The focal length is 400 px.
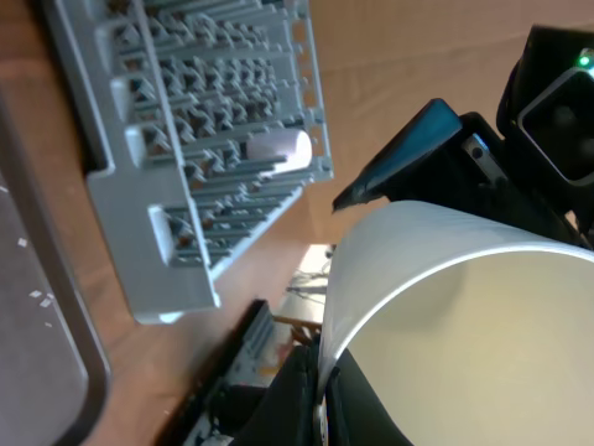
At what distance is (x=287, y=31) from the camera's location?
2.294ft

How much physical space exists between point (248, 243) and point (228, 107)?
233mm

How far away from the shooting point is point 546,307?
121 mm

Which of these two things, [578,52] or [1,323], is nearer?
[578,52]

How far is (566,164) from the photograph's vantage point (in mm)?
168

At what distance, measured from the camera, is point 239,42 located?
626 mm

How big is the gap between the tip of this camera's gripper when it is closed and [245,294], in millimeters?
576

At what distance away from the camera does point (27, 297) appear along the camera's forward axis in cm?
32.0

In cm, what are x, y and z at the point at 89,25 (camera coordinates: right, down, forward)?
(-16.4, -15.6, 32.3)

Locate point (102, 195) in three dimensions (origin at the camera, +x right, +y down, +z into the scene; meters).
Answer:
(-0.179, -0.026, 0.376)

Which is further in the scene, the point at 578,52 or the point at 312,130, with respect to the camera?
the point at 312,130

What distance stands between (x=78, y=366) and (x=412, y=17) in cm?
75.1

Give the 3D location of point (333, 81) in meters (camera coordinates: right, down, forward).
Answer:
(0.075, -0.290, 0.821)

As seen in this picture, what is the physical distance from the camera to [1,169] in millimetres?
305

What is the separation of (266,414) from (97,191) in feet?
1.196

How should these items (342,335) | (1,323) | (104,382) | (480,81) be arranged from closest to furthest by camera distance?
(342,335)
(1,323)
(104,382)
(480,81)

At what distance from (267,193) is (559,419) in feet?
1.704

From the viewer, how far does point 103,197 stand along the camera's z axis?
377 millimetres

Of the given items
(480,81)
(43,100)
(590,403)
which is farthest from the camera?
(480,81)

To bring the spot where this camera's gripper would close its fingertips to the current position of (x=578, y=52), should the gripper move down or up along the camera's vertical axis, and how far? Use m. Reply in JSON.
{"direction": "up", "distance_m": 0.100}

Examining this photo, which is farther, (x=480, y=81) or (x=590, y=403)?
(x=480, y=81)

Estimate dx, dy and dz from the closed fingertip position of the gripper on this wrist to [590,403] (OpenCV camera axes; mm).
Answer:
(79, 17, 13)

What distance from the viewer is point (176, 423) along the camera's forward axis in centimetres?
47.9

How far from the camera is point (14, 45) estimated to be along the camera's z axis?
0.321 m

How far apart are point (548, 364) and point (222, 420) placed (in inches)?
18.02

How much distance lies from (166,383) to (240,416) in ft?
0.321

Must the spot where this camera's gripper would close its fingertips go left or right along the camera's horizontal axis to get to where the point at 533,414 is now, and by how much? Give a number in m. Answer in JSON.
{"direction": "right", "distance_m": 0.069}
